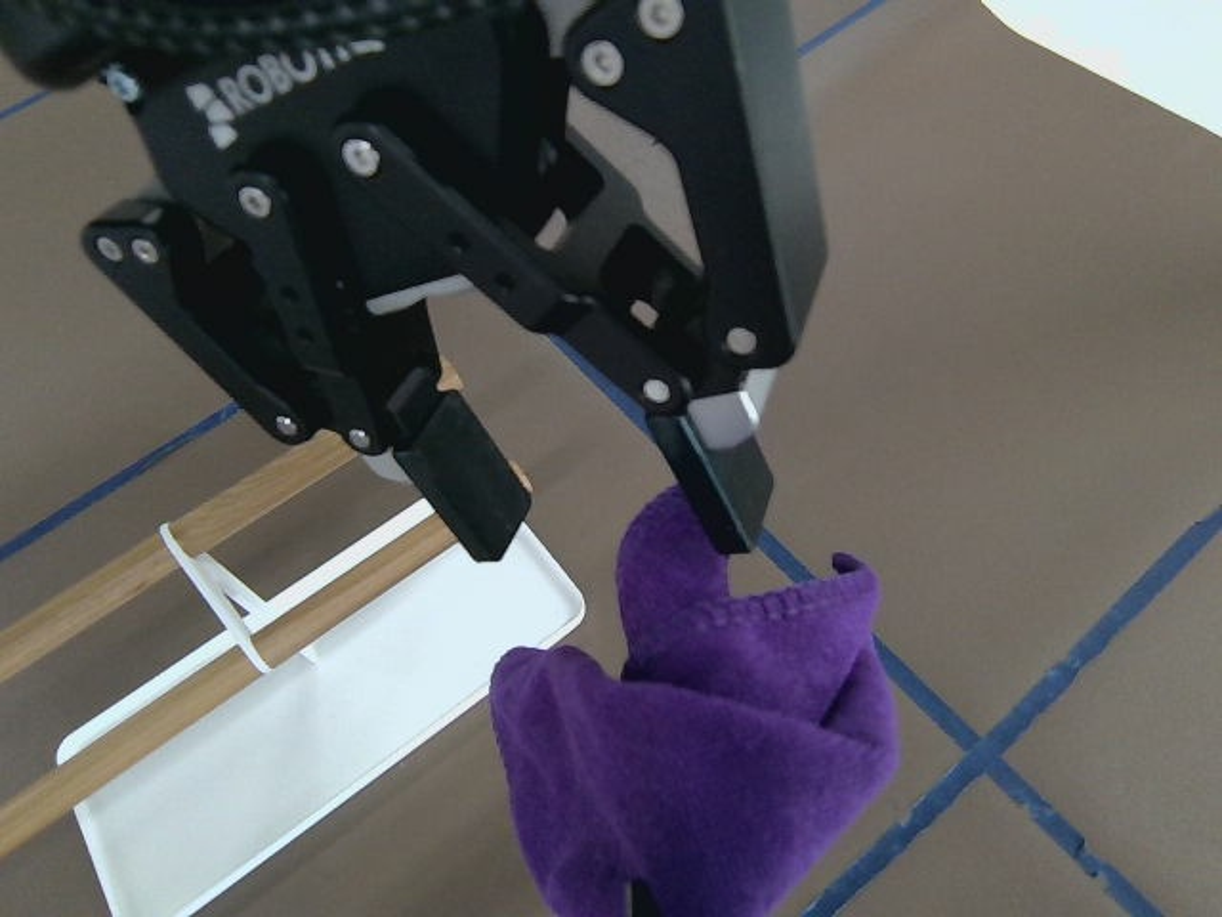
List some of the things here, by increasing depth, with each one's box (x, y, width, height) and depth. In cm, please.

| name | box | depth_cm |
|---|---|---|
| purple cloth | [493, 489, 404, 428] | 14.7 |
| wooden rack | [0, 363, 460, 495] | 32.6 |
| white plastic tray | [57, 504, 527, 413] | 40.1 |

